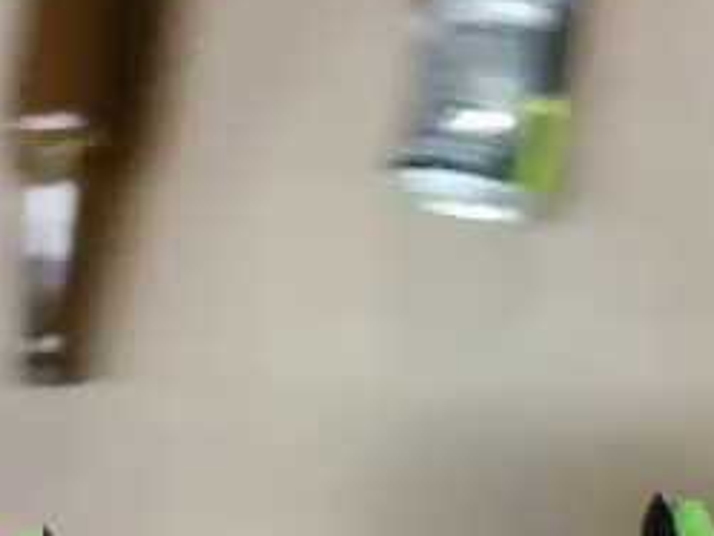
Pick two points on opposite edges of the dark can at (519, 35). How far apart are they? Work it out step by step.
Actual span ≈ 5.1 cm
Endpoints: (412, 23), (578, 43)
Apparent span = √((578 − 412)² + (43 − 23)²) = 167 px
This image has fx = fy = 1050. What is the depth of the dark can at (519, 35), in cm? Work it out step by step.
Depth = focal length × actual span / apparent span = 1050 × 5.1 / 167 = 32.1 cm
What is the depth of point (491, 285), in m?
0.343
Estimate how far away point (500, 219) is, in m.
0.341
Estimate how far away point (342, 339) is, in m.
0.359
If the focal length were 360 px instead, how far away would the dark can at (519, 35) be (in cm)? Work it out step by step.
Depth = focal length × actual span / apparent span = 360 × 5.1 / 167 = 11.0 cm
